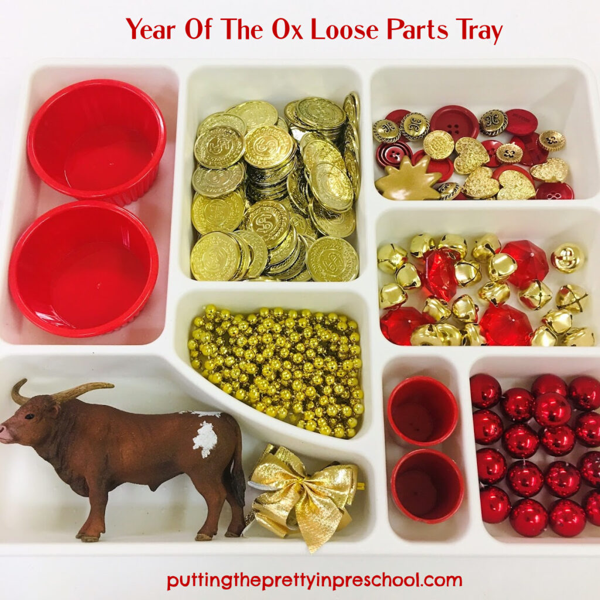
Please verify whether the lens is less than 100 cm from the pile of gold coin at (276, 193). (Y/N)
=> Y.
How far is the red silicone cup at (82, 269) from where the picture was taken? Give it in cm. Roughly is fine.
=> 52 cm.
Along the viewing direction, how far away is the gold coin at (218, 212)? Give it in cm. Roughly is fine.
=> 51 cm.
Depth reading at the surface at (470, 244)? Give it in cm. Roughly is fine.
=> 52 cm.
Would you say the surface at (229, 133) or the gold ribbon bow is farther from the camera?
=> The surface at (229, 133).
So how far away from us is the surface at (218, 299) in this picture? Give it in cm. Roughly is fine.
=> 50 cm.
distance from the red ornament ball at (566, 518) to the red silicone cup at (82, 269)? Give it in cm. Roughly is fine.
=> 31 cm.
